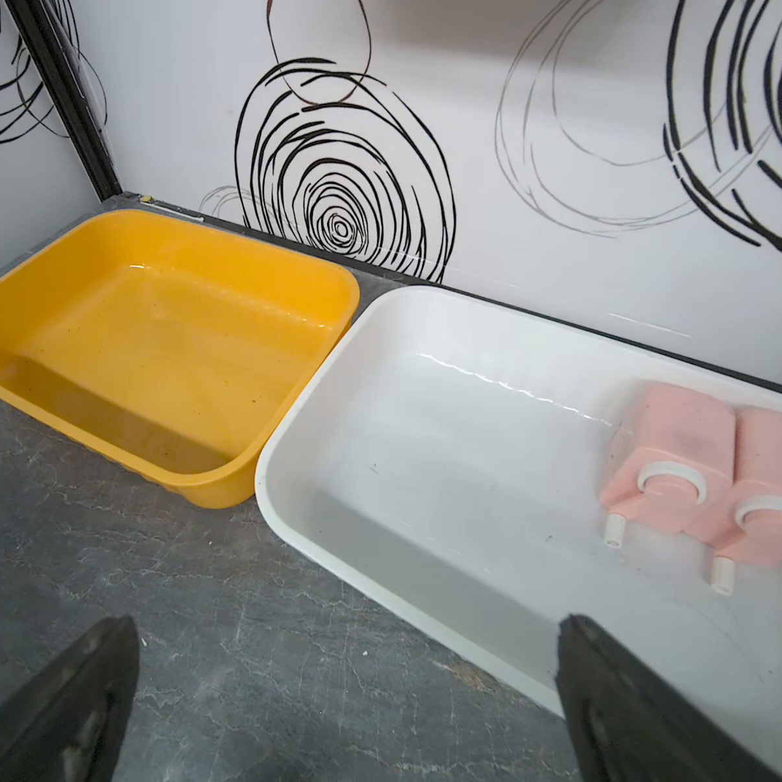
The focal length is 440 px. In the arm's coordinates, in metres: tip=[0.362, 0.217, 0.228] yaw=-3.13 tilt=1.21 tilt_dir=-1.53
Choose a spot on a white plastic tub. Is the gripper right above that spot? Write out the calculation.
White plastic tub: pixel (444, 487)
Going straight down, the gripper lands at: (375, 752)
Error right in the image ≈ 0.061 m
Error up in the image ≈ 0.156 m
Image right, in the arm's axes = (cos(yaw), sin(yaw)) = (cos(-3.13), sin(-3.13)) = (-1.000, -0.012)
Image up, in the arm's axes = (-sin(yaw), cos(yaw)) = (0.012, -1.000)
Move = error right × image right + error up × image up = 0.061 × (-1.000, -0.012) + 0.156 × (0.012, -1.000) = (-0.059, -0.157) m
Goal = tip + move = (0.362, 0.217) + (-0.059, -0.157) = (0.303, 0.060) m
Distance to move = √((-0.059)² + (-0.157)²) = 0.168 m
Lined up (within 0.02 m)? 0.168 ≥ 0.02, so no
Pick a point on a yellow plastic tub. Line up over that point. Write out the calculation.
Yellow plastic tub: pixel (152, 351)
Going straight down, the gripper lands at: (375, 752)
Error right in the image ≈ -0.224 m
Error up in the image ≈ 0.313 m
Image right, in the arm's axes = (cos(yaw), sin(yaw)) = (cos(-3.13), sin(-3.13)) = (-1.000, -0.012)
Image up, in the arm's axes = (-sin(yaw), cos(yaw)) = (0.012, -1.000)
Move = error right × image right + error up × image up = -0.224 × (-1.000, -0.012) + 0.313 × (0.012, -1.000) = (0.228, -0.310) m
Goal = tip + move = (0.362, 0.217) + (0.228, -0.310) = (0.590, -0.093) m
Distance to move = √(0.228² + (-0.310)²) = 0.385 m
Already lined up (within 0.02 m)? 0.385 ≥ 0.02, so no
